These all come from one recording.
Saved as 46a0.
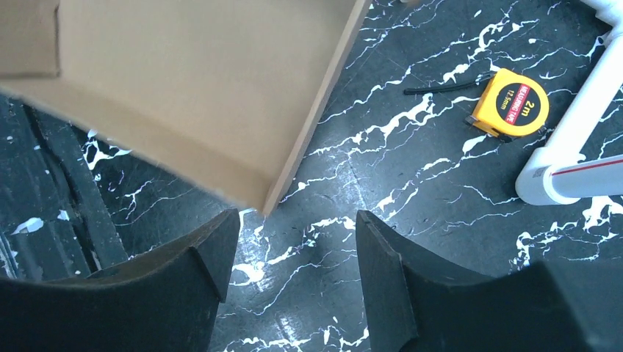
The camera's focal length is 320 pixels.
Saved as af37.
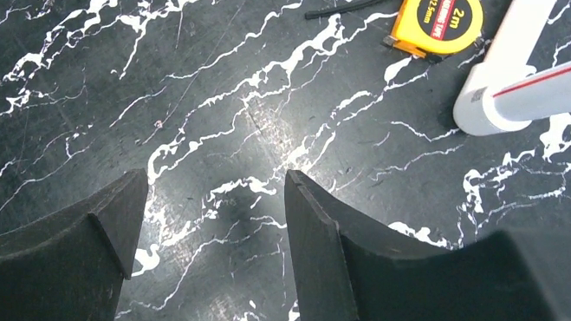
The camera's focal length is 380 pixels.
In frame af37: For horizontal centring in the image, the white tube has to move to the left.
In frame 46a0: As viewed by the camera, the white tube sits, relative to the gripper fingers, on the right.
